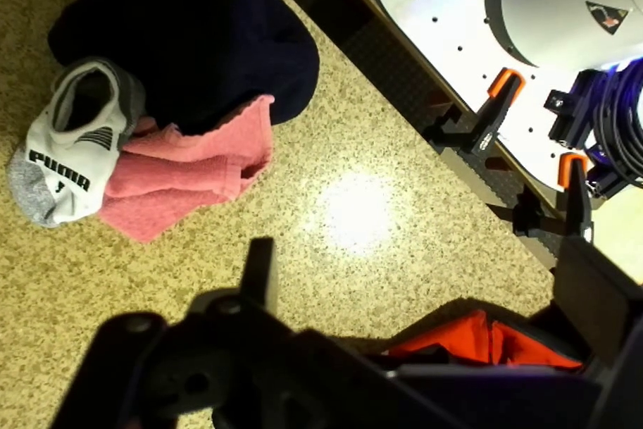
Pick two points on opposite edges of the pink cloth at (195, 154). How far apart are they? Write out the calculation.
Real span ~ 16.7 cm
Edges: (103, 201), (269, 118)
Span in pixels = sqrt((269 - 103)**2 + (201 - 118)**2) = 186 px
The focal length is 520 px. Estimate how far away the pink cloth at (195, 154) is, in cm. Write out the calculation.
Depth = focal length * real span / span in pixels = 520 * 16.7 / 186 = 46.7 cm
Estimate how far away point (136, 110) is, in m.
0.415
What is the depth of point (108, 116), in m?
0.392
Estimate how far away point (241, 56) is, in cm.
41.1
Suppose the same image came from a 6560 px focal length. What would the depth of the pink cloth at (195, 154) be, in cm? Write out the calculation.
Depth = focal length * real span / span in pixels = 6560 * 16.7 / 186 = 589.0 cm
